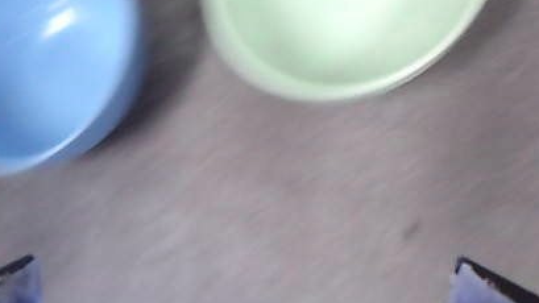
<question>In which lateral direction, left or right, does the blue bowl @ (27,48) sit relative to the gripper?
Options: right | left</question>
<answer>left</answer>
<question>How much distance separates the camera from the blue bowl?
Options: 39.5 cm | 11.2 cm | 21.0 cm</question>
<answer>39.5 cm</answer>
